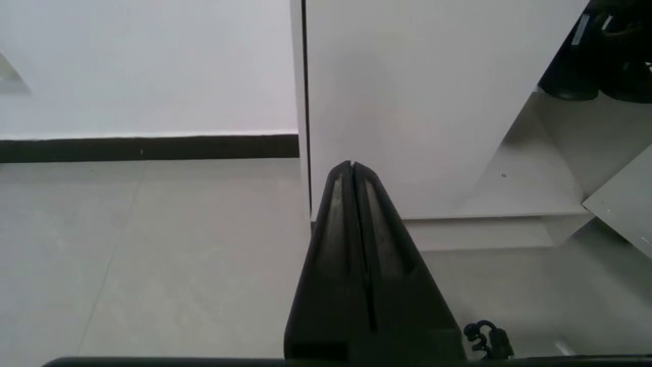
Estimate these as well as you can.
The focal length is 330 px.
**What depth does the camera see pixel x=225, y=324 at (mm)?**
587 mm

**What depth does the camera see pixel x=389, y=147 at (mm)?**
425 mm

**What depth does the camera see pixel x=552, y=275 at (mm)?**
659 mm

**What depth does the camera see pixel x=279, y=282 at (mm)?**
634 mm

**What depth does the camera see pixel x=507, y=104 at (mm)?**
375 mm

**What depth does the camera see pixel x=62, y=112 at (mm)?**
696 mm

